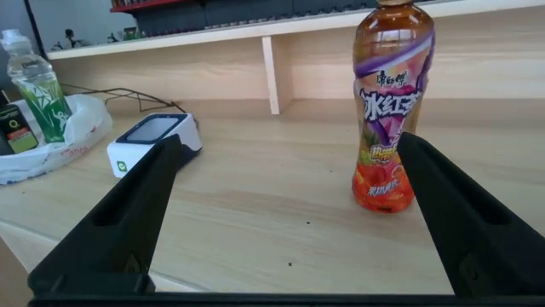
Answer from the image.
Give me the difference in range between the point at (x=509, y=103) and the point at (x=242, y=175), the first being farther. Answer in mm. Roughly is fine. Say it as you would aloud.
Answer:
sixty-nine millimetres
Give me the difference in range between the point at (x=259, y=263) and the point at (x=486, y=234), the first being farther. Answer in mm. Roughly is fine. Say it as you would aloud.
Answer:
one hundred eighty-two millimetres
Give me the difference in range between the point at (x=337, y=159) and the point at (x=145, y=221), the first being farther. Answer in mm. Roughly is fine. Say it as you would aloud.
Answer:
three hundred millimetres
How long would a straight line from the point at (x=145, y=221) to the point at (x=486, y=234) be (mm)? Roughly is fine. Say it as you would aloud.
Answer:
ninety-five millimetres
What's the camera's distance to the point at (x=289, y=161) (mm)? Roughly is fine. Say it as you would aloud.
Answer:
three hundred ninety-nine millimetres
